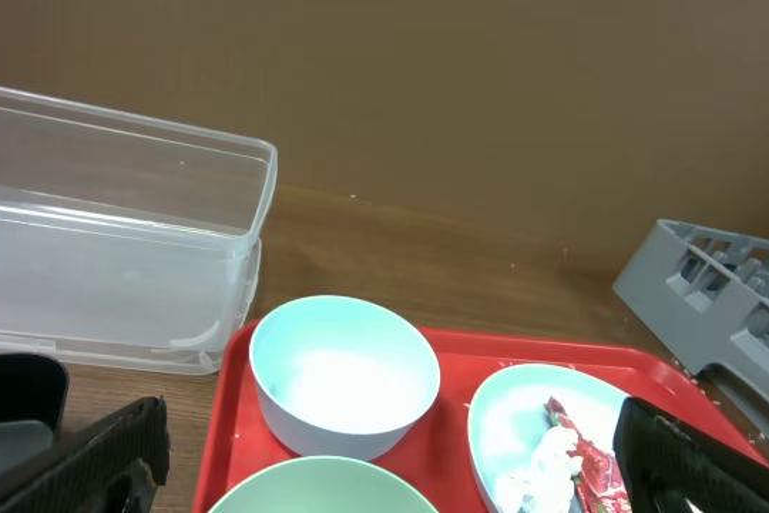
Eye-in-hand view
Q: As viewed from the wrist camera, by how much is the red tray located at [427, 458] above or below the gripper's line?
a: up: 0.173 m
b: down: 0.173 m
A: b: down: 0.173 m
Q: Tell me the along-axis distance from the gripper's tips to the red tray located at [427, 458].
a: 0.095 m
b: 0.138 m
A: b: 0.138 m
Q: side-to-side offset of the red tray located at [427, 458] from fingertips
a: left: 0.021 m
b: right: 0.021 m
A: b: right: 0.021 m
